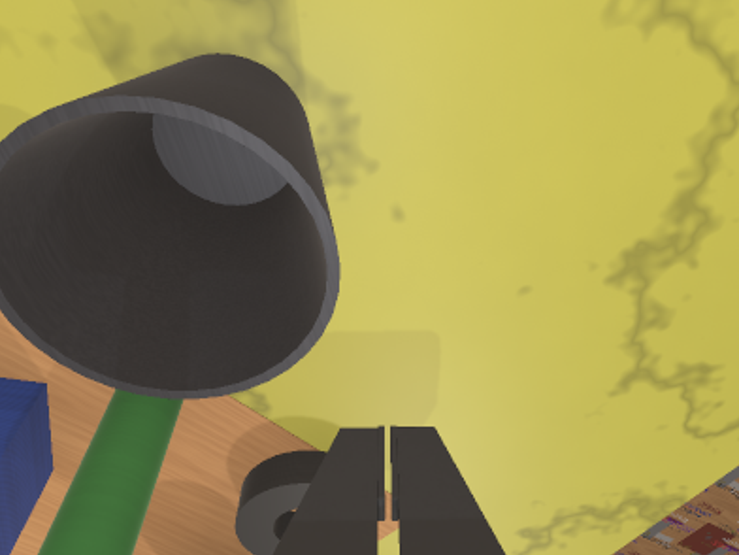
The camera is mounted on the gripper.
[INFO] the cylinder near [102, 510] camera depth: 20.4 centimeters
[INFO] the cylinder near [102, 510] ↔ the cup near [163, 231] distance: 9.7 centimeters
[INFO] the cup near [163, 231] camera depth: 19.0 centimeters
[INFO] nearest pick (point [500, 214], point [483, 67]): Point [483, 67]
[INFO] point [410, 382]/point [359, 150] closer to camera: Point [359, 150]
